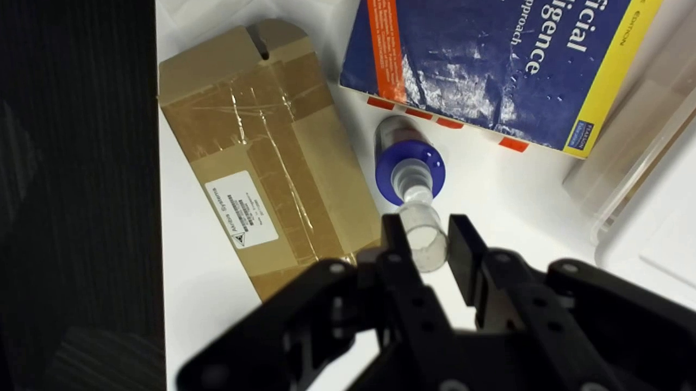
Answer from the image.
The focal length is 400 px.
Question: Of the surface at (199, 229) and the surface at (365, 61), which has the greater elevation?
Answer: the surface at (365, 61)

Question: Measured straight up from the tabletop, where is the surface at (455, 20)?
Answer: about 0.033 m

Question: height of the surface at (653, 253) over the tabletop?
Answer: about 0.129 m

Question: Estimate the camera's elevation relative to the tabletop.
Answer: about 0.410 m

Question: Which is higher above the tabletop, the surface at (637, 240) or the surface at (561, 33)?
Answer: the surface at (637, 240)

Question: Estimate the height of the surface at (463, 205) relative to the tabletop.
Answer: about 0.000 m

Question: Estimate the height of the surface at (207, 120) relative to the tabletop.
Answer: about 0.056 m

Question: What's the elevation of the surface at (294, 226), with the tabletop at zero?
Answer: about 0.058 m

